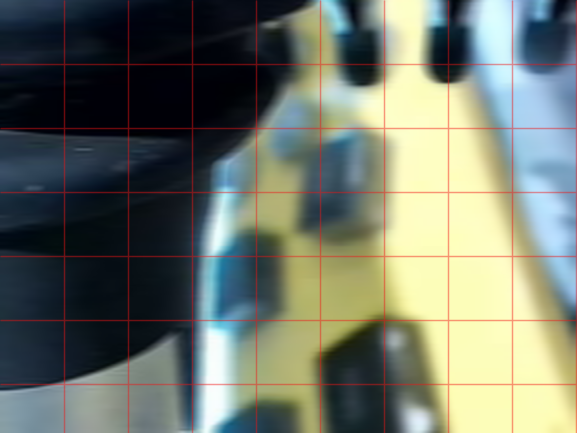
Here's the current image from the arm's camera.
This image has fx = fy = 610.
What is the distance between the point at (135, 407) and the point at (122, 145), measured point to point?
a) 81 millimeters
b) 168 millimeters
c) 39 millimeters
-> c
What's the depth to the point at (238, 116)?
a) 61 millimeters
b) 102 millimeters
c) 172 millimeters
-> a
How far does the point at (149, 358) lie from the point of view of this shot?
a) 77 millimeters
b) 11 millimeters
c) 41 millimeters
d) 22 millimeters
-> a
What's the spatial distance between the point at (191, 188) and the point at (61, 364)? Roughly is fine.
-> 24 millimeters.
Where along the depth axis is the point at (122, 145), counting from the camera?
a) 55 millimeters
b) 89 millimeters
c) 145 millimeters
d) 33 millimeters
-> a
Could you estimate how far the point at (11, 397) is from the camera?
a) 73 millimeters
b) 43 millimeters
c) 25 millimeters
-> a
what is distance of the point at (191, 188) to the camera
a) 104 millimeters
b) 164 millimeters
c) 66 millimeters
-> c
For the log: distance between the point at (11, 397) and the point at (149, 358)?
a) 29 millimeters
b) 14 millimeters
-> b
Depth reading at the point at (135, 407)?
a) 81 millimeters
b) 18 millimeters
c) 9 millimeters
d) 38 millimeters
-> a
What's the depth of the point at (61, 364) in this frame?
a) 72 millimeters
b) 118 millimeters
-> a
